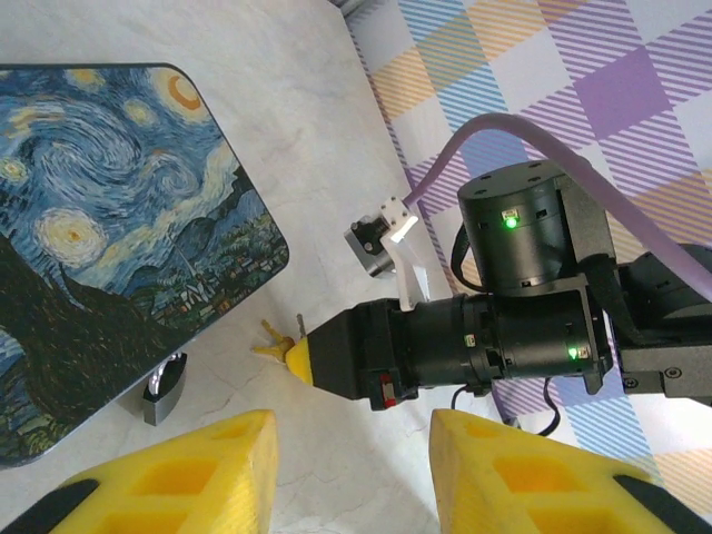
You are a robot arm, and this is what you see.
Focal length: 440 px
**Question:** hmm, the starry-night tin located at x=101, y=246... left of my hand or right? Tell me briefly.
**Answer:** Easy: left.

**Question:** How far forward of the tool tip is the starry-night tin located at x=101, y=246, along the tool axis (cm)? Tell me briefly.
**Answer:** About 8.9 cm along the axis.

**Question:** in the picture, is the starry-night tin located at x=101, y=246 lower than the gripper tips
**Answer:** No.

